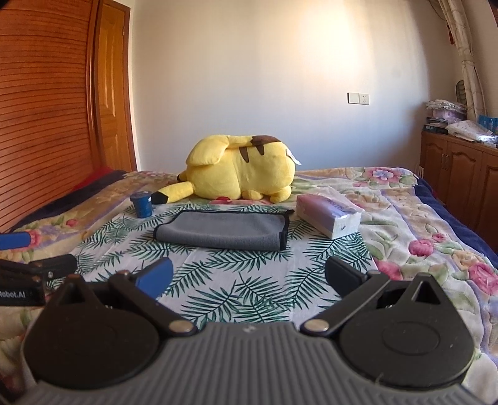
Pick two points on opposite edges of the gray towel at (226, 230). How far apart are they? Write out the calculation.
Physical size ≈ 29.9 cm
Edge pixels: (154, 230), (287, 230)
Size in the image = 287 - 154 = 133 px
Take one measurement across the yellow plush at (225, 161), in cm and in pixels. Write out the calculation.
Physical size ≈ 21.4 cm
Edge pixels: (225, 135), (226, 196)
Size in the image = √((226 - 225)² + (196 - 135)²) = 61 px
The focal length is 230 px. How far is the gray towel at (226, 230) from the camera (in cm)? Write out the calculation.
Distance from the camera = focal length · physical size / size in the image = 230 · 29.9 / 133 = 51.7 cm
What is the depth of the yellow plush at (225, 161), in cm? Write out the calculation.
Distance from the camera = focal length · physical size / size in the image = 230 · 21.4 / 61 = 80.7 cm
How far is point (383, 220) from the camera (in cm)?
57.5
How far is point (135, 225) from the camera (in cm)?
57.4
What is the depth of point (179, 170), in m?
1.962
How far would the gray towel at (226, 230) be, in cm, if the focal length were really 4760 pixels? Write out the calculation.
Distance from the camera = focal length · physical size / size in the image = 4760 · 29.9 / 133 = 1070.1 cm
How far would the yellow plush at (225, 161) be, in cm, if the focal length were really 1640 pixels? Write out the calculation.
Distance from the camera = focal length · physical size / size in the image = 1640 · 21.4 / 61 = 575.3 cm
